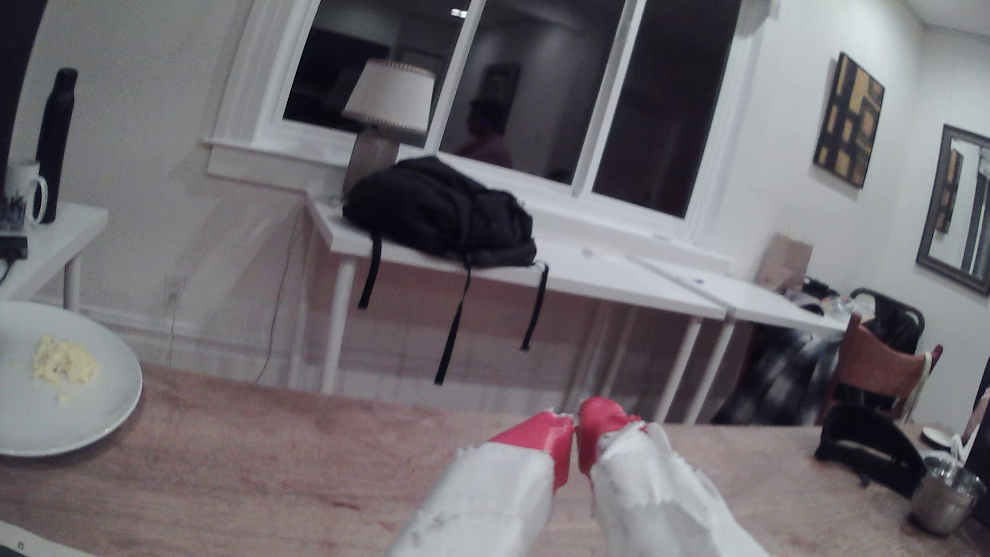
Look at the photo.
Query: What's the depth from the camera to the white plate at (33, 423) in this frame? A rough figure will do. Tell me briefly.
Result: 312 millimetres or so.
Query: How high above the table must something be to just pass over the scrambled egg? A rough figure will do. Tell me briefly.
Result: Its top is 33 millimetres up.
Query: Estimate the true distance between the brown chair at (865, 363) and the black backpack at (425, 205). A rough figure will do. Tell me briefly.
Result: Best guess: 1303 millimetres.
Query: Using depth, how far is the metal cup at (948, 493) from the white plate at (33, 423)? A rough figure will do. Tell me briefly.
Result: Estimated: 934 millimetres.
